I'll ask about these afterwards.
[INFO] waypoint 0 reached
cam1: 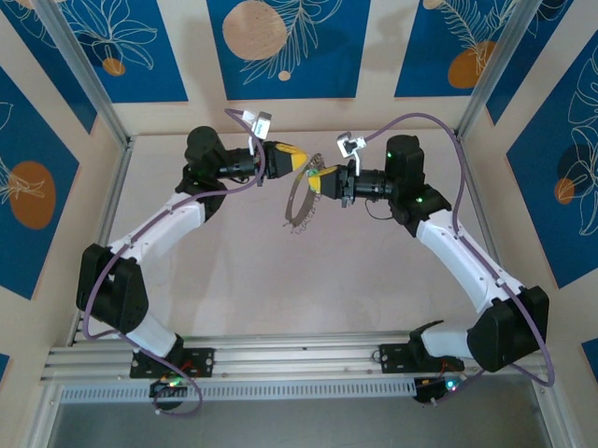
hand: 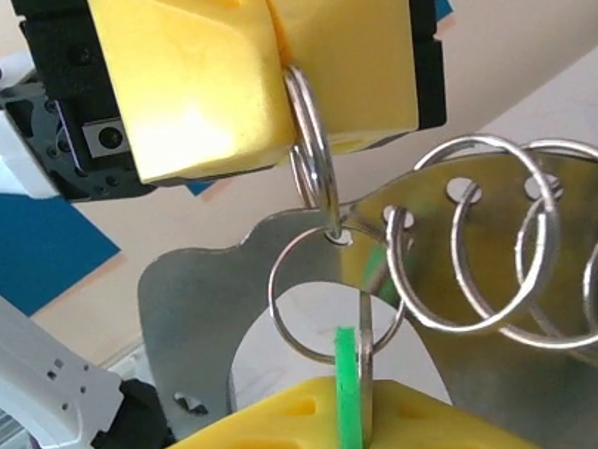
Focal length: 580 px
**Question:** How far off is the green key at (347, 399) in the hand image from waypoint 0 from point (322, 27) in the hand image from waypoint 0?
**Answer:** 0.046 m

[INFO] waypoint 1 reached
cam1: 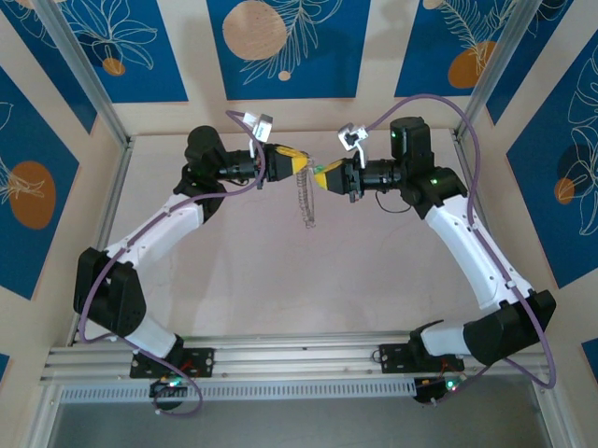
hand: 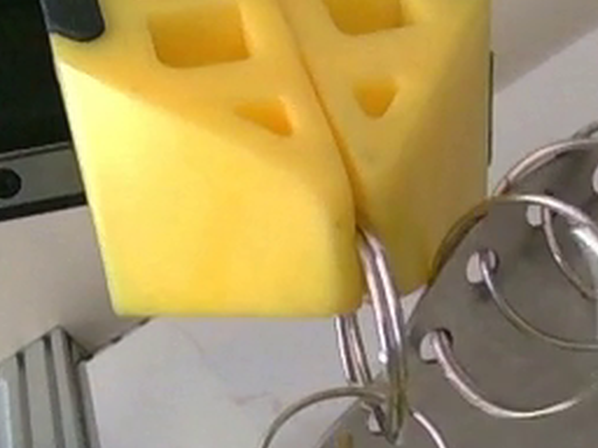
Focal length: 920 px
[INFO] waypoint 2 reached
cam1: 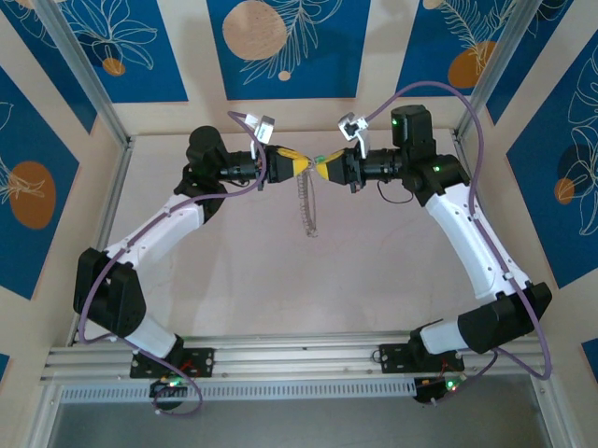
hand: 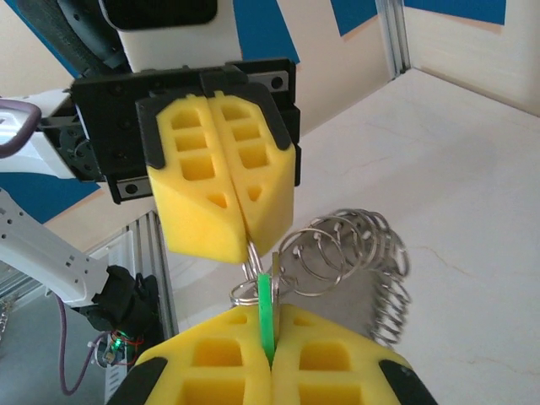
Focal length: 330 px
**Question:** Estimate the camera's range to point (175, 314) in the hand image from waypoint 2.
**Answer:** 0.593 m

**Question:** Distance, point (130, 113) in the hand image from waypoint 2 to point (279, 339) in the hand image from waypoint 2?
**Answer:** 0.119 m

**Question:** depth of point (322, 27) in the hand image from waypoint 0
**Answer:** 0.073 m

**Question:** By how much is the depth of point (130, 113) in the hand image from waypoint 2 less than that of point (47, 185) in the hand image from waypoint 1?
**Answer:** 0.023 m

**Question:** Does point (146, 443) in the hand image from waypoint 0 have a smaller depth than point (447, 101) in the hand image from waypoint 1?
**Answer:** no

